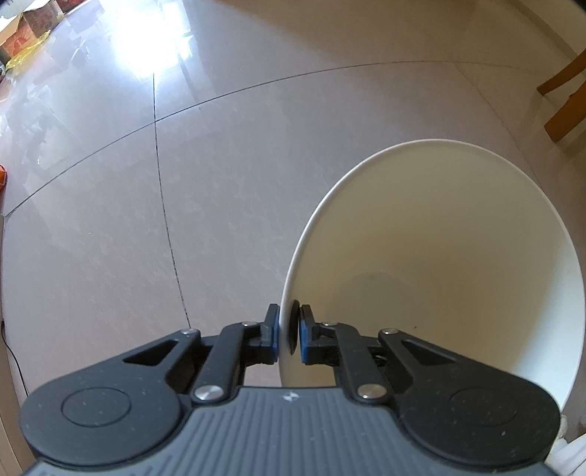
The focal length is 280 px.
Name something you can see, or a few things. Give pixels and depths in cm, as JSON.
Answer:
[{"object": "cream-white round bin", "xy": [460, 226], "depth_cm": 17.8}]

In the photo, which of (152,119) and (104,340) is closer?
(104,340)

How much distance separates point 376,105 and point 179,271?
1.427ft

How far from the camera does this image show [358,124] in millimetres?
431

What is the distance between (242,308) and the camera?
0.370 m

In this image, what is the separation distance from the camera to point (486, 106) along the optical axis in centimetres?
44.5

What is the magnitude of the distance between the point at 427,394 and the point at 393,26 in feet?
2.587

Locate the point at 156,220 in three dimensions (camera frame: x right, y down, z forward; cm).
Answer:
(-22.6, -3.0, 41.9)

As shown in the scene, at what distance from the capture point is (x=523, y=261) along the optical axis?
162mm

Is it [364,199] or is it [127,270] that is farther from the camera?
[127,270]

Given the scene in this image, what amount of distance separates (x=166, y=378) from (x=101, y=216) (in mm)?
496

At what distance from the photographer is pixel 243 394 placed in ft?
0.195

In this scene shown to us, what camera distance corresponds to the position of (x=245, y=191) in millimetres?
418

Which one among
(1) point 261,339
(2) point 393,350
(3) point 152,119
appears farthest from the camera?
(3) point 152,119

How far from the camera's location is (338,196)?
0.481ft

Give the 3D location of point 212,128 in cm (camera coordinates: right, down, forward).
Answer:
(-14.6, -19.8, 45.8)

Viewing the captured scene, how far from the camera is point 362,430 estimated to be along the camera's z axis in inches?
1.81

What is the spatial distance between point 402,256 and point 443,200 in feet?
0.171
